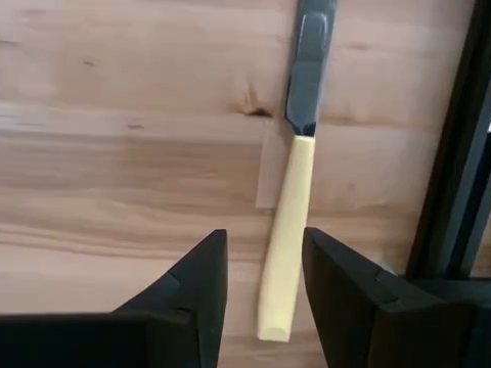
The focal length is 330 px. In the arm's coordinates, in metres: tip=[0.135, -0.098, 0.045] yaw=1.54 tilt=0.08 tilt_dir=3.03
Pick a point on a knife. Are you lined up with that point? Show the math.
Knife: pixel (288, 194)
Where the gripper would land: (254, 190)
Error right in the image ≈ 0.017 m
Error up in the image ≈ -0.001 m
Image right, in the arm's axes = (cos(yaw), sin(yaw)) = (cos(1.54), sin(1.54)) = (0.031, 1.000)
Image up, in the arm's axes = (-sin(yaw), cos(yaw)) = (-1.000, 0.031)
Move = error right × image right + error up × image up = 0.017 × (0.031, 1.000) + (-0.001) × (-1.000, 0.031) = (0.002, 0.017) m
New position = tip + move = (0.135, -0.098) + (0.002, 0.017) = (0.137, -0.081) m
Distance to move = √(0.002² + 0.017²) = 0.017 m
Lined up (within 0.02 m)? 0.017 < 0.02, so yes
